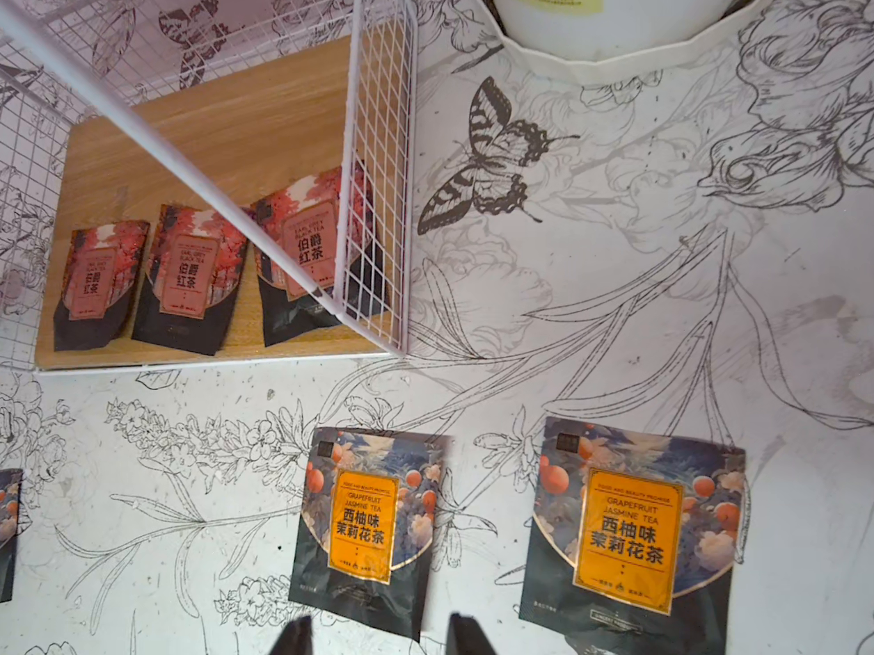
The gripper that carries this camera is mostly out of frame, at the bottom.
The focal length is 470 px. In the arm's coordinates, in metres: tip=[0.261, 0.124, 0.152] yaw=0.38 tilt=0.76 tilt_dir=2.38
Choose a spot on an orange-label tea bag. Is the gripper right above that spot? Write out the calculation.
Orange-label tea bag: at (364, 494)
Going straight down, the gripper lands at: (491, 558)
Gap right in the image ~ -0.066 m
Gap up in the image ~ 0.027 m
Image right, in the arm's axes = (cos(yaw), sin(yaw)) = (cos(0.38), sin(0.38)) = (0.929, 0.371)
Image up, in the arm's axes = (-sin(yaw), cos(yaw)) = (-0.371, 0.929)
Move = gap right * image right + gap up * image up = -0.066 * (0.929, 0.371) + 0.027 * (-0.371, 0.929) = (-0.071, 0.001) m
New position = tip + move = (0.261, 0.124) + (-0.071, 0.001) = (0.190, 0.125) m
Distance to move = sqrt((-0.071)**2 + 0.001**2) = 0.071 m
Lined up (within 0.02 m)? 0.071 >= 0.02, so no
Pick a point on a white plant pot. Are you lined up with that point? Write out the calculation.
White plant pot: at (651, 28)
Going straight down, the gripper lands at: (491, 558)
Gap right in the image ~ 0.086 m
Gap up in the image ~ 0.222 m
Image right, in the arm's axes = (cos(yaw), sin(yaw)) = (cos(0.38), sin(0.38)) = (0.929, 0.371)
Image up, in the arm's axes = (-sin(yaw), cos(yaw)) = (-0.371, 0.929)
Move = gap right * image right + gap up * image up = 0.086 * (0.929, 0.371) + 0.222 * (-0.371, 0.929) = (-0.002, 0.238) m
New position = tip + move = (0.261, 0.124) + (-0.002, 0.238) = (0.259, 0.362) m
Distance to move = sqrt((-0.002)**2 + 0.238**2) = 0.238 m
Lined up (within 0.02 m)? 0.238 >= 0.02, so no
